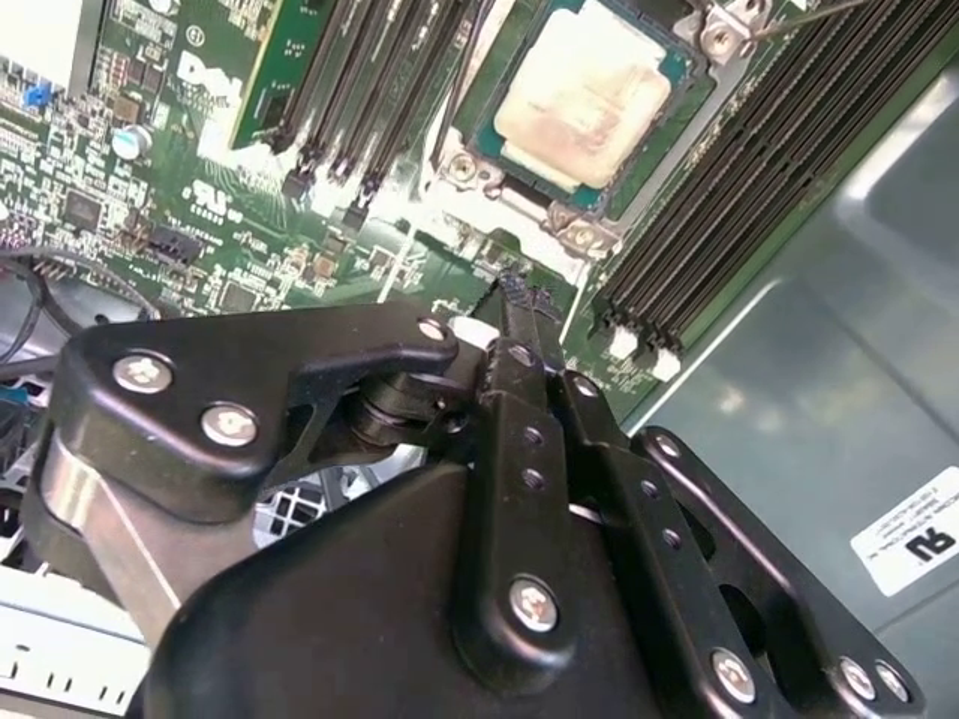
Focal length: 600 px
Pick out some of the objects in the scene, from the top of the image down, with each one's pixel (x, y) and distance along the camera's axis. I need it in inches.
1. black memory slot: [403, 30]; 6.8 in
2. black memory slot: [841, 71]; 7.0 in
3. black microchip: [135, 74]; 7.0 in
4. black microchip: [152, 81]; 7.1 in
5. black microchip: [273, 110]; 6.6 in
6. silver cylindrical capacitor: [129, 143]; 7.2 in
7. green circuit board: [155, 174]; 7.7 in
8. black microchip: [81, 211]; 8.0 in
9. black microchip: [236, 298]; 8.8 in

